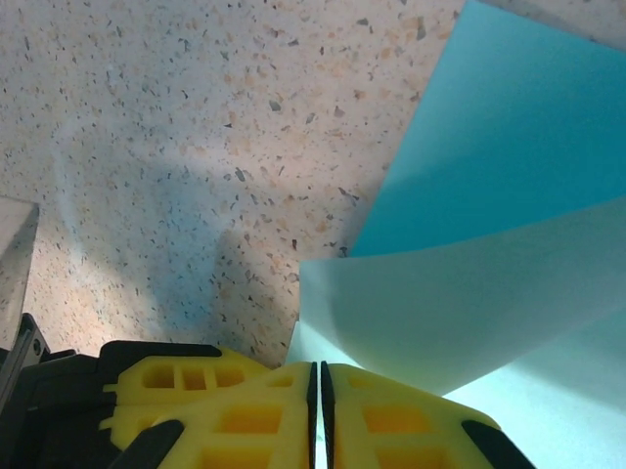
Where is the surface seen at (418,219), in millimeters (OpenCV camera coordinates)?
(27, -5, 98)

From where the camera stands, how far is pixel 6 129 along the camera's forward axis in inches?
8.36

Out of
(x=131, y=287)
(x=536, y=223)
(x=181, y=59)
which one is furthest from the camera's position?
(x=131, y=287)

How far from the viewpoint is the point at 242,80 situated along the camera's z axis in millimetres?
116

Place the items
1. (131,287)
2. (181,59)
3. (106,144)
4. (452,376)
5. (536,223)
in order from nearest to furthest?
(536,223), (452,376), (181,59), (106,144), (131,287)

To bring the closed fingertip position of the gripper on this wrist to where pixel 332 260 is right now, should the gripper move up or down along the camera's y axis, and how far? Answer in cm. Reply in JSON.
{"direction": "up", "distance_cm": 2.8}

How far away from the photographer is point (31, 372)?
0.11 metres

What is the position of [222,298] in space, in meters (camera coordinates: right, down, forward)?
(-0.036, 0.024, 0.151)

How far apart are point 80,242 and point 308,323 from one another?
14.5cm

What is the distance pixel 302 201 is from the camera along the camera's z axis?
0.12m

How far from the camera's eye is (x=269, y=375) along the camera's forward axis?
0.08 metres

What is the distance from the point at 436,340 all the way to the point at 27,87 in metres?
0.22

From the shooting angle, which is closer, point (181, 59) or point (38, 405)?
point (38, 405)

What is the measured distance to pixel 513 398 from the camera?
0.10m

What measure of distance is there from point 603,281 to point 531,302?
15mm

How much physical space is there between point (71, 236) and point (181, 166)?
0.11 m

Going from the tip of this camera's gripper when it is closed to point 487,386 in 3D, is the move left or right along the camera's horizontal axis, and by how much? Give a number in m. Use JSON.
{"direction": "right", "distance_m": 0.044}

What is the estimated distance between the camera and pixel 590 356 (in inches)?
3.35

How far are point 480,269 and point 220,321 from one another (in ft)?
0.34

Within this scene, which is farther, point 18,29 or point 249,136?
point 18,29

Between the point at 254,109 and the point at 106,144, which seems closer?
the point at 254,109

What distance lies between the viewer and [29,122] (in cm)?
19.5

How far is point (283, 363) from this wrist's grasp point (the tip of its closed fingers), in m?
0.05

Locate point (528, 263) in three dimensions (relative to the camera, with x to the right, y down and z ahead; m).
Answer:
(0.048, 0.006, 0.085)

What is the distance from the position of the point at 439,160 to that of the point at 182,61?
0.299 feet

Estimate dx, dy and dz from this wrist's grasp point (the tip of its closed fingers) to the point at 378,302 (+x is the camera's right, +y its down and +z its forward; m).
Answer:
(0.017, -0.016, 0.018)

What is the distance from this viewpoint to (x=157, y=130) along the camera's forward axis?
5.63 inches
